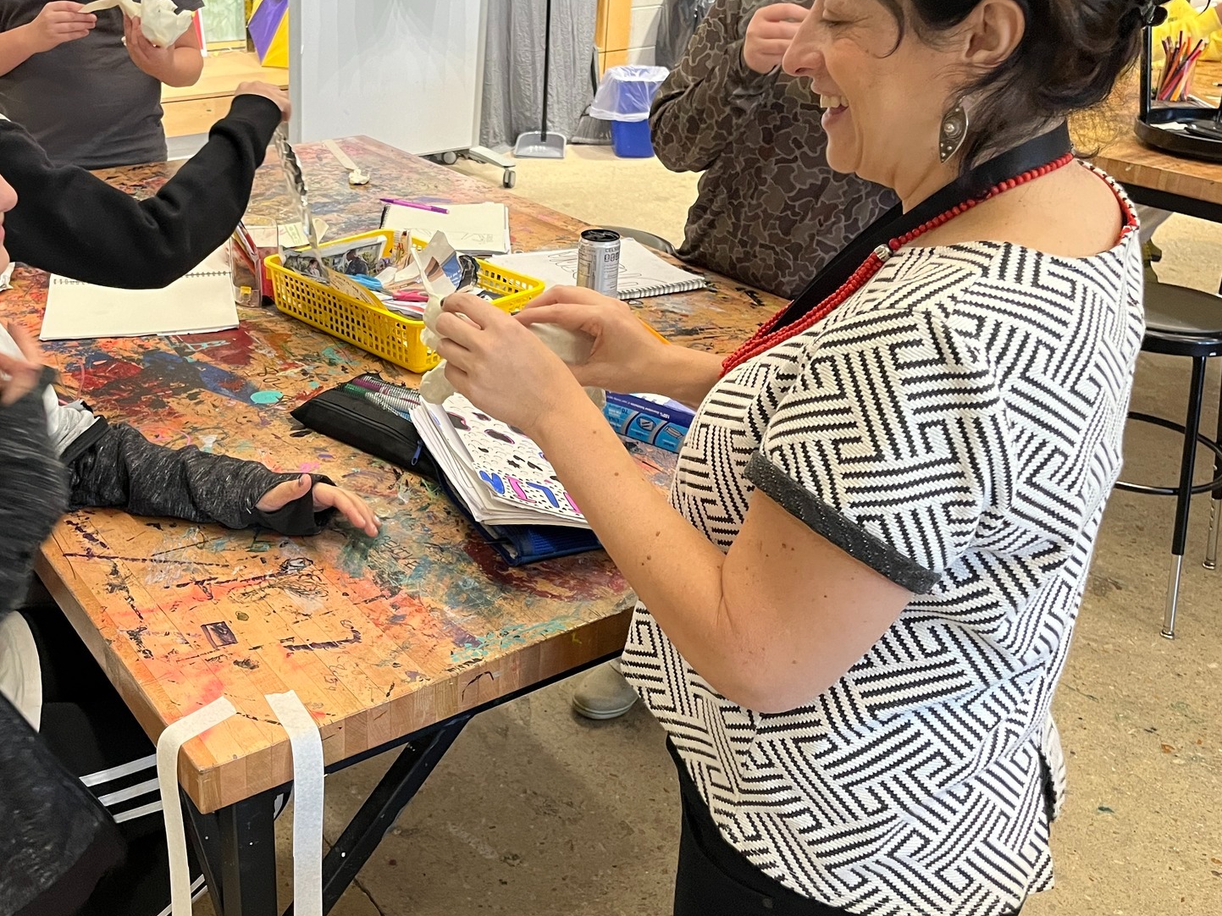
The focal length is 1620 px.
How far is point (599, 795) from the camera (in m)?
2.17
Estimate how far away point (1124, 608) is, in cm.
254.7
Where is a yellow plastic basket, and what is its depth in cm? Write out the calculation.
Position in the image: (381, 322)
Edge pixels: (273, 301), (530, 298)
Apparent span = √((530 − 273)² + (301 − 298)²) = 257 px
Actual span ≈ 30.0 cm
Distance from the camera = focal length × actual span / apparent span = 1620 × 30.0 / 257 = 189.1 cm
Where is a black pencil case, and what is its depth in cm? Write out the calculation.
Position in the image: (366, 428)
Edge pixels: (305, 400), (439, 473)
Apparent span = √((439 − 305)² + (473 − 400)²) = 153 px
Actual span ≈ 15.7 cm
Distance from the camera = focal length × actual span / apparent span = 1620 × 15.7 / 153 = 166.2 cm
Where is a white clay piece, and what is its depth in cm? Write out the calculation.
Position in the image: (147, 15)
Edge pixels: (90, 2), (187, 30)
Apparent span = √((187 − 90)² + (30 − 2)²) = 101 px
Actual span ≈ 14.8 cm
Distance from the camera = focal length × actual span / apparent span = 1620 × 14.8 / 101 = 237.4 cm
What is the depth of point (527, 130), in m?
5.26
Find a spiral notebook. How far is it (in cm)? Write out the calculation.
Position in the image: (142, 306)
Edge pixels: (45, 317), (235, 295)
Apparent span = √((235 − 45)² + (317 − 295)²) = 191 px
Actual span ≈ 24.0 cm
Distance from the camera = focal length × actual span / apparent span = 1620 × 24.0 / 191 = 203.6 cm
